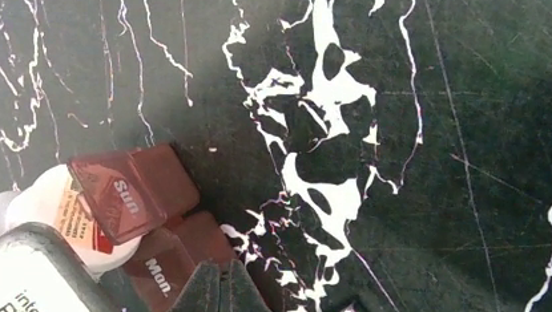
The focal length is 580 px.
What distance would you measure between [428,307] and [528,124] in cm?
6.1

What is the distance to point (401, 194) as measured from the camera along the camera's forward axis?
160 millimetres

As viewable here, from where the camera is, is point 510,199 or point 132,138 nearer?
point 510,199

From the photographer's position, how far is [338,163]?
0.553 ft

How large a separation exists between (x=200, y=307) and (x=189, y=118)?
104 mm

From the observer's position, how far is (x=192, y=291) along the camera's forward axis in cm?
11.5

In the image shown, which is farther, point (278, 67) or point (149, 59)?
point (149, 59)

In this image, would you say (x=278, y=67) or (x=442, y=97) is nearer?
(x=442, y=97)

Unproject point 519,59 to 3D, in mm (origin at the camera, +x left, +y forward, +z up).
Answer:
(-52, 131, 21)

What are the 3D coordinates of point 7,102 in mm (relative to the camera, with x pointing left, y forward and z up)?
(130, 271, 26)

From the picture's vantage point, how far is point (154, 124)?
21.1 cm

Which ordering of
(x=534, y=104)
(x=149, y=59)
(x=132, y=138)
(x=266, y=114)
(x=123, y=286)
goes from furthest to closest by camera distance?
(x=123, y=286), (x=132, y=138), (x=149, y=59), (x=266, y=114), (x=534, y=104)

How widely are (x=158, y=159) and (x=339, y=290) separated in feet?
0.25

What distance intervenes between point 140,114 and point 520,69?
0.13 metres

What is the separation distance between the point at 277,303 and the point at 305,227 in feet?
0.12

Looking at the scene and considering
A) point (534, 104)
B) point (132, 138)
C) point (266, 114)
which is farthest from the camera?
point (132, 138)

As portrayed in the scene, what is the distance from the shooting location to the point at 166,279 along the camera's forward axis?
199mm

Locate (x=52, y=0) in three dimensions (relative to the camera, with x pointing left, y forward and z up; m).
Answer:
(0.088, 0.223, 0.061)

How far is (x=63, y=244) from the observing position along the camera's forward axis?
0.318 feet

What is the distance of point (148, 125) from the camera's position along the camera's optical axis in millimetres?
213

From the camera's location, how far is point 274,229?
0.631 ft

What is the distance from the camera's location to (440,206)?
6.05 inches
